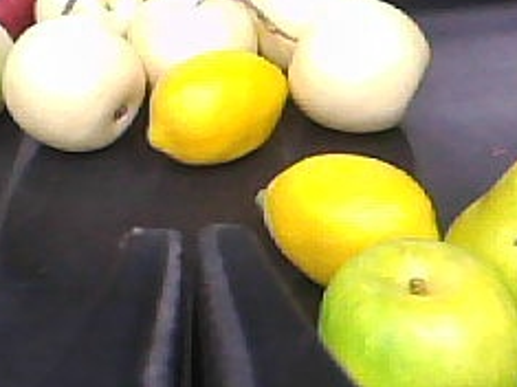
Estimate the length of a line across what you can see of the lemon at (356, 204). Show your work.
Physical span: about 7.3 cm
Opposite edges: (273, 238), (416, 180)
Span in the image = sqrt((416 - 273)^2 + (238 - 180)^2) = 154 px
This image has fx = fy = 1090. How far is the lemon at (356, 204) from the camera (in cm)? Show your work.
Distance = focal length * physical span / span in the image = 1090 * 7.3 / 154 = 51.7 cm
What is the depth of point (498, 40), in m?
0.76
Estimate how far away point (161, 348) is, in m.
0.09
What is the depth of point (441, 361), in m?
0.40
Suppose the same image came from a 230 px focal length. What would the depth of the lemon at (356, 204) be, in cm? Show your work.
Distance = focal length * physical span / span in the image = 230 * 7.3 / 154 = 10.9 cm
